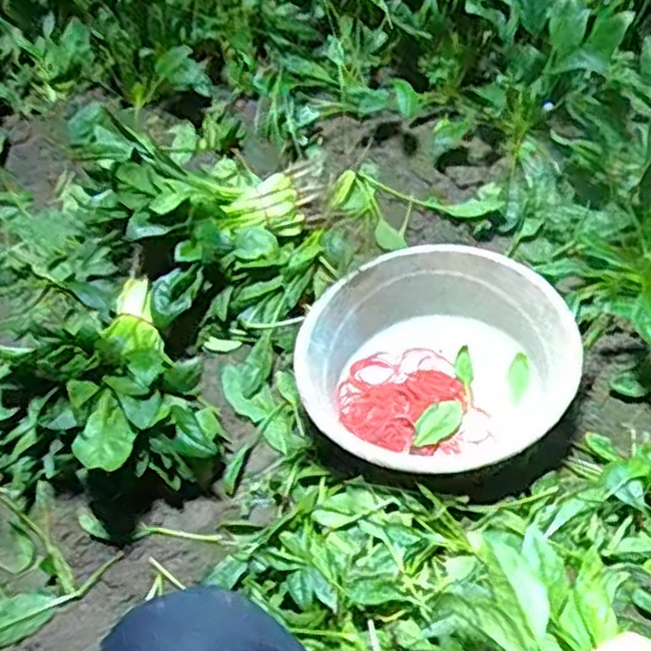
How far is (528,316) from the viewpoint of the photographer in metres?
0.86

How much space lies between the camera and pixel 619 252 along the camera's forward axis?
37.54 inches

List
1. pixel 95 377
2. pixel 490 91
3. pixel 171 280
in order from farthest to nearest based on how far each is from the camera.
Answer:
pixel 490 91 → pixel 171 280 → pixel 95 377

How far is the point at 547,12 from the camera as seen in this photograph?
105.8cm

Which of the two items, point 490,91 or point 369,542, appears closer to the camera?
point 369,542

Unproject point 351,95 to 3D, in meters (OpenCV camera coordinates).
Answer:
(0.036, -0.318, 1.072)

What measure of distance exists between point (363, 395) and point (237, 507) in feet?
0.63

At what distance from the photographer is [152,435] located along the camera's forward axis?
0.77 metres

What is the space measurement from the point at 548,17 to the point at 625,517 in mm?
683

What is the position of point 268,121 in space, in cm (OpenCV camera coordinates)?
(-7.9, -28.5, 108.5)

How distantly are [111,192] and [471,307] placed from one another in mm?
440

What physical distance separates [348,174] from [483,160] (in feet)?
0.66

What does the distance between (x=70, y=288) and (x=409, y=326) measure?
17.69 inches

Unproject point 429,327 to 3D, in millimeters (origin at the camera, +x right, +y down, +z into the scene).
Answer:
(126, 2, 917)

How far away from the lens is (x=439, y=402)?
2.808 ft

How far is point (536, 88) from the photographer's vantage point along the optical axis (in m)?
1.06

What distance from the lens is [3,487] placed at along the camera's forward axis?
33.47 inches

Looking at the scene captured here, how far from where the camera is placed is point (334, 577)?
0.72 meters

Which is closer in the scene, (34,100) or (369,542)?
(369,542)

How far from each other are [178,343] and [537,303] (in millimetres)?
428

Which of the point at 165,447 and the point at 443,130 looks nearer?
the point at 165,447

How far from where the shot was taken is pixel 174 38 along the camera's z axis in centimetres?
121.1

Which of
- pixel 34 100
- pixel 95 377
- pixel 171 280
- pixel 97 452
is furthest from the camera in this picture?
pixel 34 100
